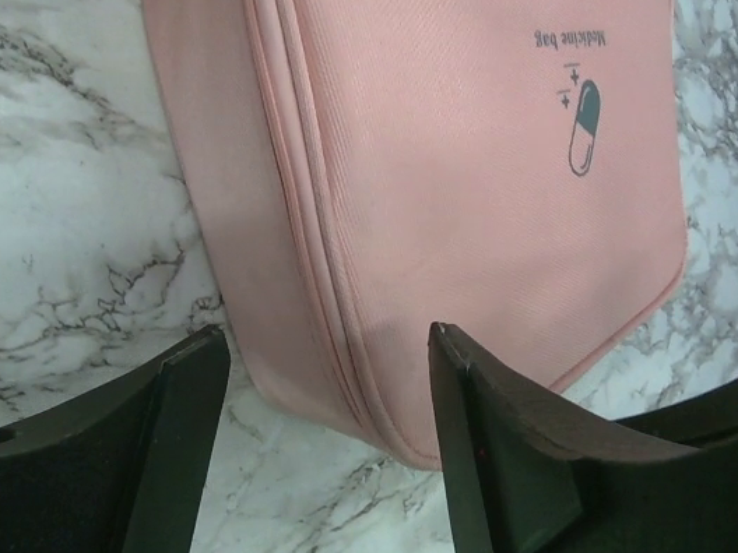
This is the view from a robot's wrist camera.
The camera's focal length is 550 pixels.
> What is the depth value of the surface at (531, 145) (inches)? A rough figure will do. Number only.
8
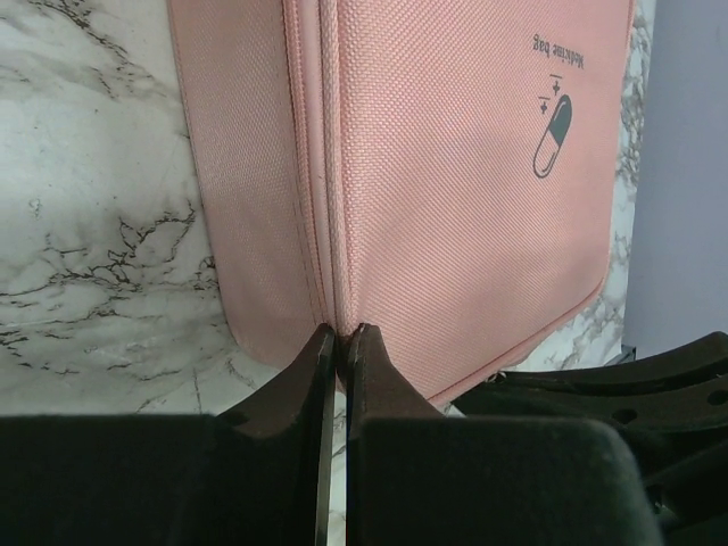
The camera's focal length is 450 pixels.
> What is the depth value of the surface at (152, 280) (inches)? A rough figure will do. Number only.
7
